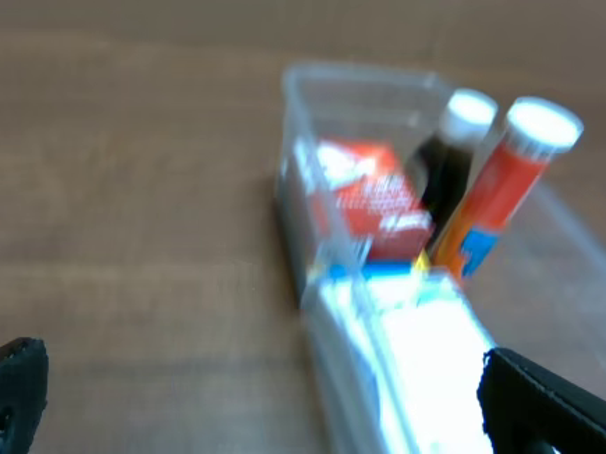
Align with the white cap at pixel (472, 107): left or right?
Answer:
right
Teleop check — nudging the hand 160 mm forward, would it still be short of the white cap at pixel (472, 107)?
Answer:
Yes.
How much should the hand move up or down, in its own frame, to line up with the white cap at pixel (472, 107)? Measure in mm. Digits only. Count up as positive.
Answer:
+3
